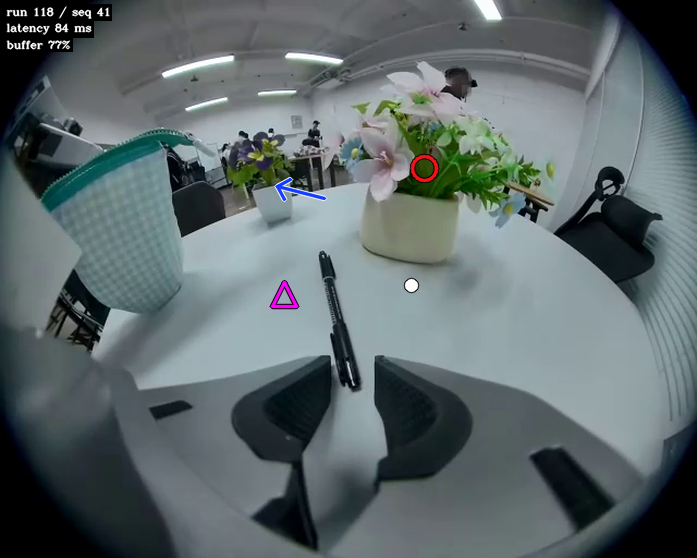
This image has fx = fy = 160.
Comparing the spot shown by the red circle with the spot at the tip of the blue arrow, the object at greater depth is the spot at the tip of the blue arrow.
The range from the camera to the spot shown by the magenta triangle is 6.3 inches.
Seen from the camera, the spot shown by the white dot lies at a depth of 6.5 inches.
